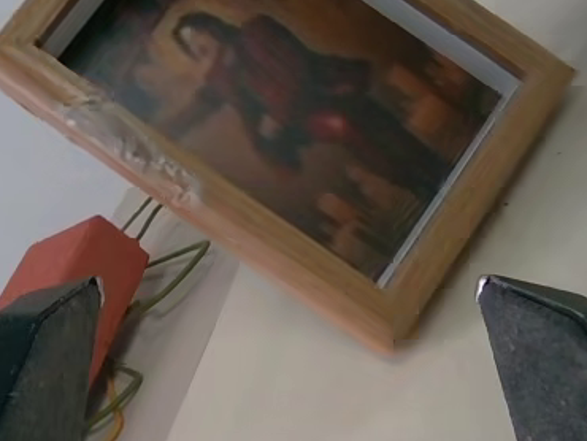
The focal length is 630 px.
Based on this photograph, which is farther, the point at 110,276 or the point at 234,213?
the point at 110,276

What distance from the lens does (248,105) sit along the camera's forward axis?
18.7cm

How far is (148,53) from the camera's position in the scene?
0.19m

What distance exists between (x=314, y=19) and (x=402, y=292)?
88 millimetres

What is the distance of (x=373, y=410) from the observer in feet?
0.53

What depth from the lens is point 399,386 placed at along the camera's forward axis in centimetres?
16.3

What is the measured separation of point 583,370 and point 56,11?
16.7 cm

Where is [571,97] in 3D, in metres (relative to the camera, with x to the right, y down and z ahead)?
(0.083, -0.037, 0.196)

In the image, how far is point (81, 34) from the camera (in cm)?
18.5

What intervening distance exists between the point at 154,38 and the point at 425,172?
9.0 cm

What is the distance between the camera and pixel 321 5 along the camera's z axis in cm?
20.0

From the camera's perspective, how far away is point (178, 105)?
0.602 feet

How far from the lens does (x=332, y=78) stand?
0.637 feet

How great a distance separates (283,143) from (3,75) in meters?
0.08

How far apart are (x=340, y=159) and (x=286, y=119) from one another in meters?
0.02

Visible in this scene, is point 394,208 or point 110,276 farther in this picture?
point 110,276

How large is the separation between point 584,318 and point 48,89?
151 mm

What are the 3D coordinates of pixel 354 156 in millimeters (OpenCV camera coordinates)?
(18, -19, 188)

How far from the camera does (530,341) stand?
0.291ft

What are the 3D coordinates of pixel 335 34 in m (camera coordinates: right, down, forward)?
(0.013, -0.057, 0.198)
